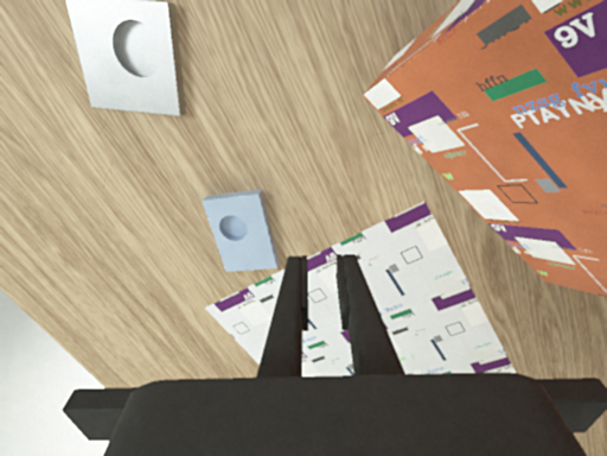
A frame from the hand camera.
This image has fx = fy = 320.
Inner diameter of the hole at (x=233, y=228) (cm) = 2
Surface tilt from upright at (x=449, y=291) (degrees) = 90
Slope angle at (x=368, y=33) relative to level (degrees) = 0
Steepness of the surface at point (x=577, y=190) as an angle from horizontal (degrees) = 59
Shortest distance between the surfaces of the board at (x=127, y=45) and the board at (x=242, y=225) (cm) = 6
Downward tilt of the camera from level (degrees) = 60
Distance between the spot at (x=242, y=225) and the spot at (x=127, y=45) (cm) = 13
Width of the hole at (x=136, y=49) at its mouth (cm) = 3
